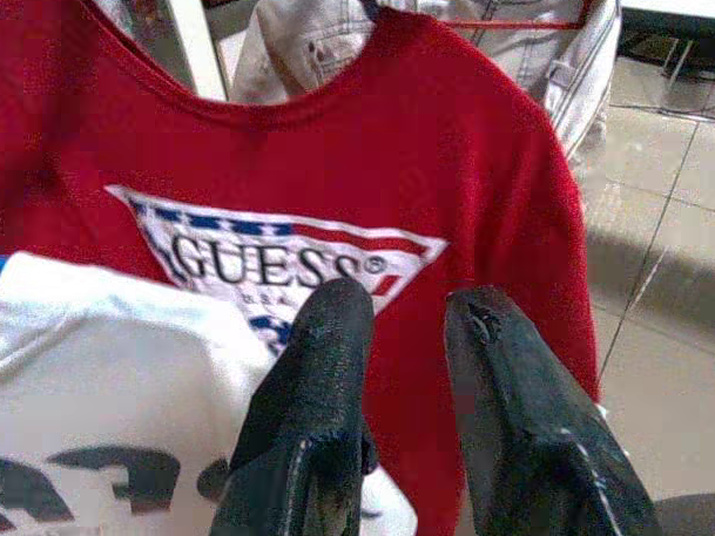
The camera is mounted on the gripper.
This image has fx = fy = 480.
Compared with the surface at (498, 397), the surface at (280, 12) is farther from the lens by 39 centimetres.
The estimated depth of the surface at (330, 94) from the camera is 26 centimetres.
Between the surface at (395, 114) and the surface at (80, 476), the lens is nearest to the surface at (80, 476).
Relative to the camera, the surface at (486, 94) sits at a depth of 24 centimetres.
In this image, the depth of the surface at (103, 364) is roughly 16 centimetres.
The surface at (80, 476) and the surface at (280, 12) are 42 centimetres apart.
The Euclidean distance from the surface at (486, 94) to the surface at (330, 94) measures 8 centimetres.
